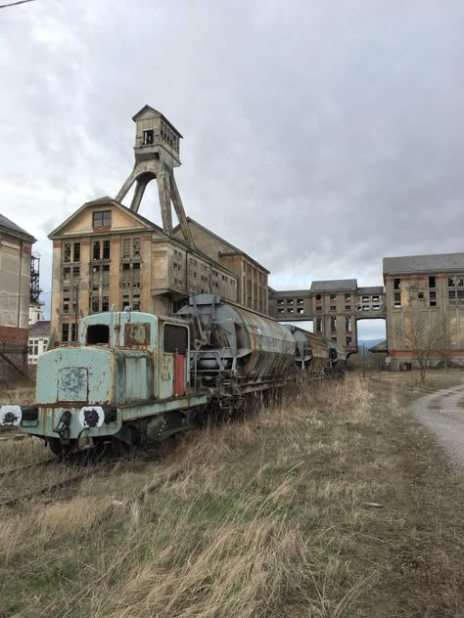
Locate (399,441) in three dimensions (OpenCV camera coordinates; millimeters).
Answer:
(3636, 2873, 10414)

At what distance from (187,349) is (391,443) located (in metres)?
4.78

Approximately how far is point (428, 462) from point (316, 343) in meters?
18.3

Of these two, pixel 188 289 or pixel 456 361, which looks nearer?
pixel 188 289

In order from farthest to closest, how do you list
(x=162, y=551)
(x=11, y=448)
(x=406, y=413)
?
(x=406, y=413)
(x=11, y=448)
(x=162, y=551)

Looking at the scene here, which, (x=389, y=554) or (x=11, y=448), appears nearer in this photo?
(x=389, y=554)

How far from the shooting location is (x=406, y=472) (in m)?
7.57

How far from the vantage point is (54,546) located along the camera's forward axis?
15.1 ft

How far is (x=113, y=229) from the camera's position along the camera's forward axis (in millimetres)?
48281

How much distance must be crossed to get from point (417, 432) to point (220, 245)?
2234 inches

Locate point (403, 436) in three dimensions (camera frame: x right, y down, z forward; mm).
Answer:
(3978, 2958, 11133)

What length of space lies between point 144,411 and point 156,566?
14.7 feet

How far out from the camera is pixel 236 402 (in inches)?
519

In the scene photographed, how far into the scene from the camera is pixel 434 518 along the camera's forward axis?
17.6 feet

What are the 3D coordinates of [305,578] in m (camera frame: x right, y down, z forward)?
(0.59, 2.14, 3.81)

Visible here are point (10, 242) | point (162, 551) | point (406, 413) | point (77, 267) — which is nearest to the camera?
point (162, 551)

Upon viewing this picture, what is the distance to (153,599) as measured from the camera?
11.0 ft

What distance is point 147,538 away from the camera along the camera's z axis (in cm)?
461

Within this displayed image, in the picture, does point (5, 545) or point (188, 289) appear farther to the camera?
point (188, 289)

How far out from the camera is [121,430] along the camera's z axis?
820 cm

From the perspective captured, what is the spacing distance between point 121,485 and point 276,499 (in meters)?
2.38

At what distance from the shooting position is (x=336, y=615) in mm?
3291

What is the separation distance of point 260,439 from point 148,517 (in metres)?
5.37
